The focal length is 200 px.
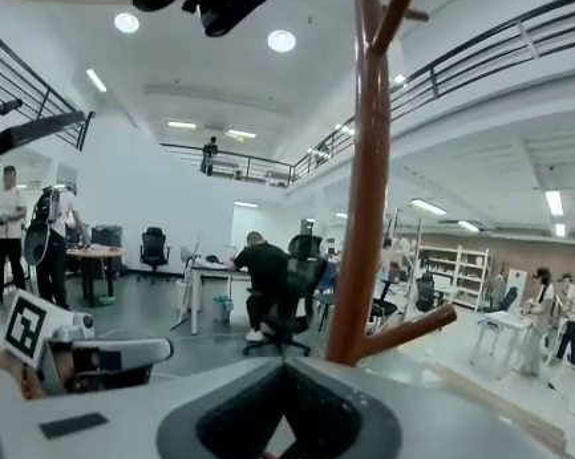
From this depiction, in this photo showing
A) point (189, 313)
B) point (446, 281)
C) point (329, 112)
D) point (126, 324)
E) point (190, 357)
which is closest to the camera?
point (190, 357)

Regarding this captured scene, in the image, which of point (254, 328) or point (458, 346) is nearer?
point (254, 328)

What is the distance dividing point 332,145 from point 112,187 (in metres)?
5.004

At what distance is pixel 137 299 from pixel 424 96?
198.16 inches

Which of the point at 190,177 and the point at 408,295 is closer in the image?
the point at 408,295

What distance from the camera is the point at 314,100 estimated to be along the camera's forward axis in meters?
4.986

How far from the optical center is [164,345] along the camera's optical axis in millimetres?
161

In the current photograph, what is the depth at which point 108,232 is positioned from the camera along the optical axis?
10.271 ft

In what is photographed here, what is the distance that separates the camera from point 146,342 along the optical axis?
0.154 meters

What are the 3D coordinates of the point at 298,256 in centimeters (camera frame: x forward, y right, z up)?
(158.2, 8.6, -21.5)

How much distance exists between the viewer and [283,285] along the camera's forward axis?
1674 mm

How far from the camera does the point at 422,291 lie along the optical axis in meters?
3.658

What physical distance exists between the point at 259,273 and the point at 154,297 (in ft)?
7.287

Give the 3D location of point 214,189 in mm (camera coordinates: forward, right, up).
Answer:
(4732, -1763, 1014)

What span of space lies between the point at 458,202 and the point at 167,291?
6.144 meters

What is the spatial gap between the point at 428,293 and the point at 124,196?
6.954 meters

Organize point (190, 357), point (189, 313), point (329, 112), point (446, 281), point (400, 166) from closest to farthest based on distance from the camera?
1. point (190, 357)
2. point (189, 313)
3. point (400, 166)
4. point (446, 281)
5. point (329, 112)

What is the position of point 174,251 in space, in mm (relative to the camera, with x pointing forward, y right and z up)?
(4130, -2542, -442)

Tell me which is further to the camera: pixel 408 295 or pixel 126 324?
pixel 408 295

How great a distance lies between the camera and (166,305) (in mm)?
2555

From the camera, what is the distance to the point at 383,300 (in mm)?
2166

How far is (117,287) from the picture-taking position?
2818mm

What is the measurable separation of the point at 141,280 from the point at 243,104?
213.45 inches
